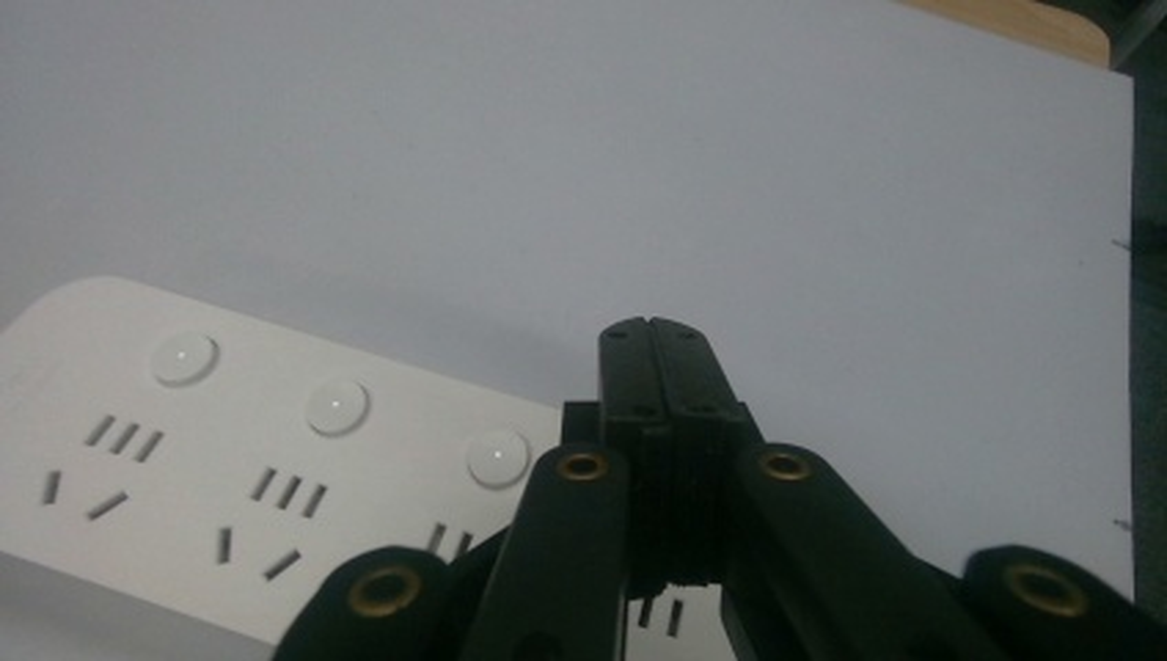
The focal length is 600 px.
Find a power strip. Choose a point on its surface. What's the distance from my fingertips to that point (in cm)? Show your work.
Where the fingertips would meet: at (629, 365), depth ≈ 11.2 cm
Power strip: at (229, 453), depth ≈ 13.7 cm
Forward = object depth − fingertip depth = 13.7 − 11.2 = 2.5 cm
Right of the fingertips ≈ -9.0 cm
Down from the fingertips ≈ 2.2 cm
Total distance = √(forward² + right² + down²) = √(2.5² + (-9.0)² + 2.2²) = 9.6 cm
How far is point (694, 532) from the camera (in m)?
0.08
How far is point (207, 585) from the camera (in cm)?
12.3
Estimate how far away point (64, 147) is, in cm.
22.3
